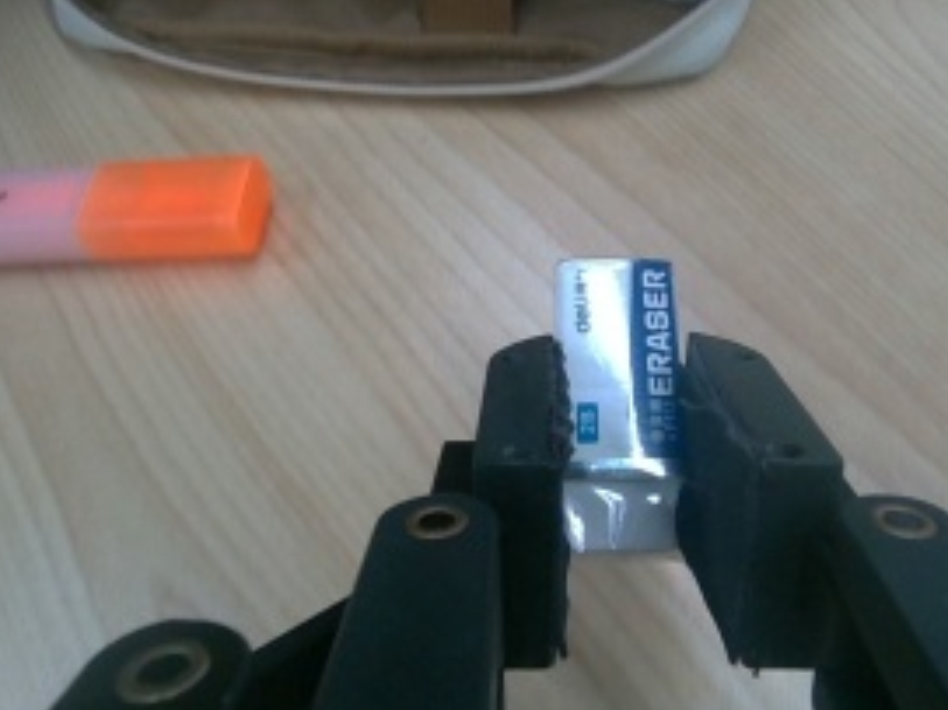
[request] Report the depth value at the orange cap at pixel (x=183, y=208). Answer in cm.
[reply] 17.4 cm
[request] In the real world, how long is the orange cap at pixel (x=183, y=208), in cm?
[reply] 4.2 cm
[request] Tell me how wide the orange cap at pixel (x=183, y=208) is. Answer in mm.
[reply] 23 mm
